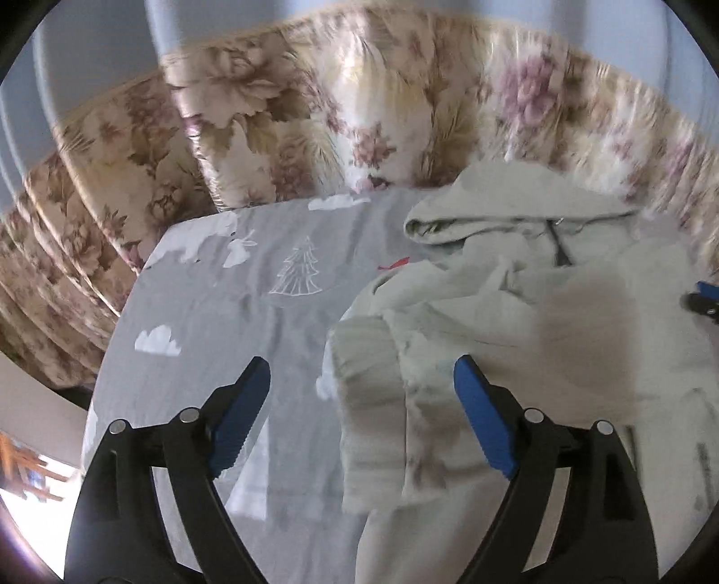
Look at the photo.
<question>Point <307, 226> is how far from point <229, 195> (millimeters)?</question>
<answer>Just about 144 millimeters.</answer>
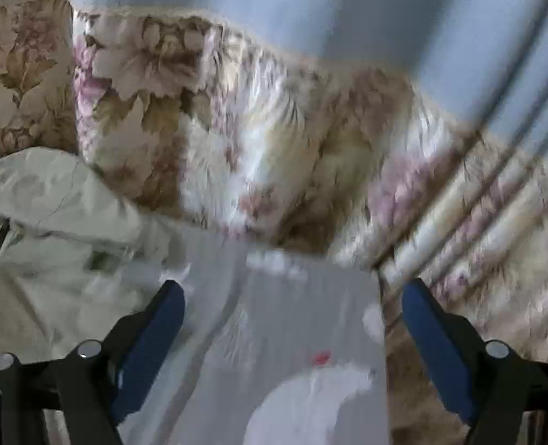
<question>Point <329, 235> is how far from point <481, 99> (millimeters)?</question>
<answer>Just about 345 millimeters.</answer>
